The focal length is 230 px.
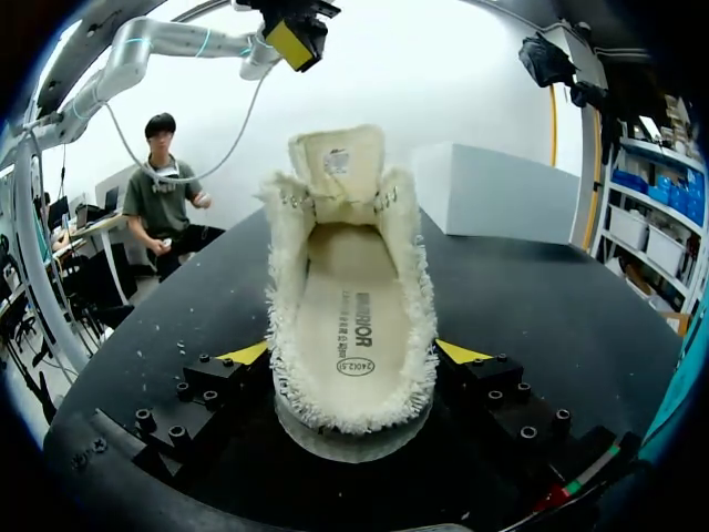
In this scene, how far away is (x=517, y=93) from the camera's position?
111.8cm

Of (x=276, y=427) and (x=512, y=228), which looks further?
(x=512, y=228)

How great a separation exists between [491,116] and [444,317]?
1.78 metres

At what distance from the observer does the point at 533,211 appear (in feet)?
1.01

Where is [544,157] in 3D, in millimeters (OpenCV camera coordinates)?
(1559, -865, 1312)

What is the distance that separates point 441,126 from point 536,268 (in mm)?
1463

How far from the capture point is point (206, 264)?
0.812ft

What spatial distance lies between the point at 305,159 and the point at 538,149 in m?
2.06

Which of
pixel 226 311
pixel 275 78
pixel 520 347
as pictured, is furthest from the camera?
pixel 275 78

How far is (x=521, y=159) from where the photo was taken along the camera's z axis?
0.899ft

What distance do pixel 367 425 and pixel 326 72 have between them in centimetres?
172.3

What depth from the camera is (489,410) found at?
0.173 feet

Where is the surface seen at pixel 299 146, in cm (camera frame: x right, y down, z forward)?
(-4.8, -9.9, 17.9)

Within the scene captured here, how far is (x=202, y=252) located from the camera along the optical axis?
283 millimetres

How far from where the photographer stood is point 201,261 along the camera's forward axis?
0.26m

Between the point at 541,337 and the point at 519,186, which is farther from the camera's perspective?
the point at 519,186

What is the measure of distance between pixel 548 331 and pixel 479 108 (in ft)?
5.71

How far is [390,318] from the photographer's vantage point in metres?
0.12

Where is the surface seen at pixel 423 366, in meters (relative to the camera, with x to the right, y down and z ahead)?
(0.025, 0.038, 0.077)

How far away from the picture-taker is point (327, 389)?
0.09m

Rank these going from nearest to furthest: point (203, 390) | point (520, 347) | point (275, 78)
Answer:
point (203, 390) → point (520, 347) → point (275, 78)

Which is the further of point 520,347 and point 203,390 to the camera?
point 520,347

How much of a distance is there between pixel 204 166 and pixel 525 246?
6.081ft
